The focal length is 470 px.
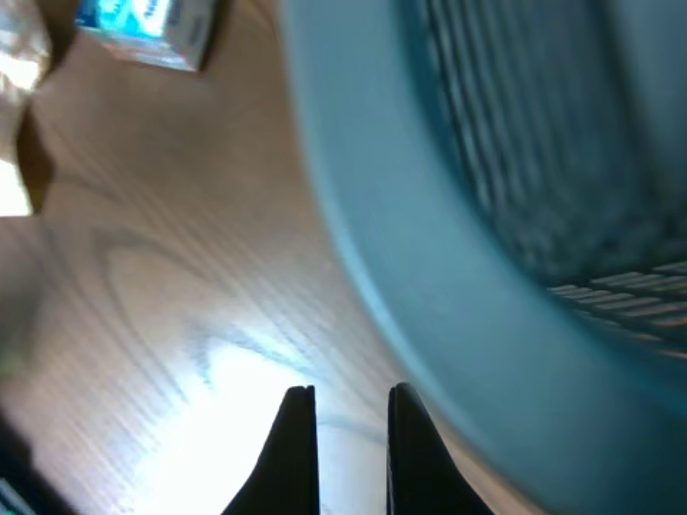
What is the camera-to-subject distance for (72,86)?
1.306ft

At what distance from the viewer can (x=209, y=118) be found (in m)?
0.372

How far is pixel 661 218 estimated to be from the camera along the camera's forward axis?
27.0cm

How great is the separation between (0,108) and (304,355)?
32.2cm

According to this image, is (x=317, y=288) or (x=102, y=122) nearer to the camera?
(x=317, y=288)

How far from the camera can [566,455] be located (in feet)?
0.161

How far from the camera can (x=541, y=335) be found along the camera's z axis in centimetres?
5.1

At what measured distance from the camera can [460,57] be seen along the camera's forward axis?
307mm

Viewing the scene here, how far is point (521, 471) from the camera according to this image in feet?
0.163

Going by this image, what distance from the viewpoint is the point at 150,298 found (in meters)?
0.363

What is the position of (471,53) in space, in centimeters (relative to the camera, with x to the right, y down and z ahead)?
(8.6, -13.7, 30.6)

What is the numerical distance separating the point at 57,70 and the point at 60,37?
30mm

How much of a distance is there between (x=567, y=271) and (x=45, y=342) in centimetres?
39.1

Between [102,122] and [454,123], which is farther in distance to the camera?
[102,122]

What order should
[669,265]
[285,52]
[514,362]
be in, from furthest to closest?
[285,52] > [669,265] > [514,362]

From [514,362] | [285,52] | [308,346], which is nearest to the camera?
[514,362]

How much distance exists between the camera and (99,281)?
373 mm

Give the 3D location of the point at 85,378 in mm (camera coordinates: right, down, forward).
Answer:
(-200, 94, 366)

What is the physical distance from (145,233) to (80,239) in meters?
0.057

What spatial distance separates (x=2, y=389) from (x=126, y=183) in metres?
0.192

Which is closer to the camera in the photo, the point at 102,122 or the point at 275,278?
the point at 275,278

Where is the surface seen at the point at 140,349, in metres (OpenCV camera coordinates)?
(-0.154, 0.071, 0.360)

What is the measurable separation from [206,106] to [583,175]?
282mm
